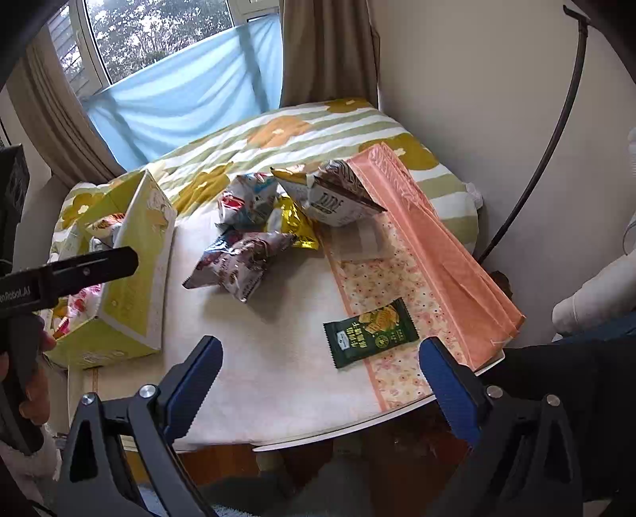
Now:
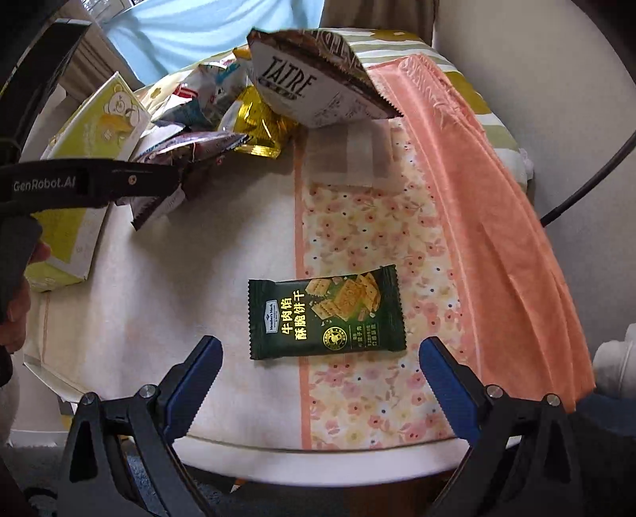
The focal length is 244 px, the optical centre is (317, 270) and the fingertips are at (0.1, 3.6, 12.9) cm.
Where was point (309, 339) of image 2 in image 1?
[368, 346]
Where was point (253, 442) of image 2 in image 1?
[350, 419]
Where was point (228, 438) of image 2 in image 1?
[333, 424]
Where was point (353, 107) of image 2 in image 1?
[360, 212]
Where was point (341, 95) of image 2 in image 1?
[354, 207]
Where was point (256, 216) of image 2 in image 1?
[311, 287]
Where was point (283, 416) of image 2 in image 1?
[364, 396]
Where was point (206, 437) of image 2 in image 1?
[316, 432]
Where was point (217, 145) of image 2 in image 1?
[279, 244]
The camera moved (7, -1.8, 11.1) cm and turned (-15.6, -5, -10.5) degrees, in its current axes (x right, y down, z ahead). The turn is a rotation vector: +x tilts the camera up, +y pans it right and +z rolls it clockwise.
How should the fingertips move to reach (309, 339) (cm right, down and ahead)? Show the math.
Same point in image 1: (368, 346)
Lens distortion: small
Without the rotation = (368, 346) rotated by (15.6, 5, 10.5) degrees = (379, 288)
Parallax in x = 379 - 309 = 70 px
Pixels from centre = 379 - 317 = 62 px
Depth = (focal length * move right - pixels from centre * move ahead) / parallax = (244 * 7 - 62 * 11.1) / 70 = (1708 - 688.2) / 70 = 1019.8 / 70 = 14.6 cm
Right of the camera = (x - centre x) * depth / focal length = (309 - 317) * 14.6 / 244 = -0.5 cm
Down from the camera = (y - centre y) * depth / focal length = (339 - 270) * 14.6 / 244 = 4.1 cm
From the fingertips = (right, down, depth) - fingertips = (-0.5, 4.1, 14.6) - (0.1, 3.6, 12.9) = (-0.6, 0.5, 1.7) cm
Between the fingers? maybe
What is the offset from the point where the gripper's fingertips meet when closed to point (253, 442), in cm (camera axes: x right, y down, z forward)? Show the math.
Same point in image 1: (350, 419)
Lens distortion: too large to triangulate
Estimated depth ≈ 12.1 cm
Right of the camera ≈ -4.0 cm
Down from the camera ≈ 10.8 cm
From the fingertips = (right, down, depth) - fingertips = (-4.0, 10.8, 12.1) - (0.1, 3.6, 12.9) = (-4.1, 7.2, -0.8) cm
Between the fingers? no
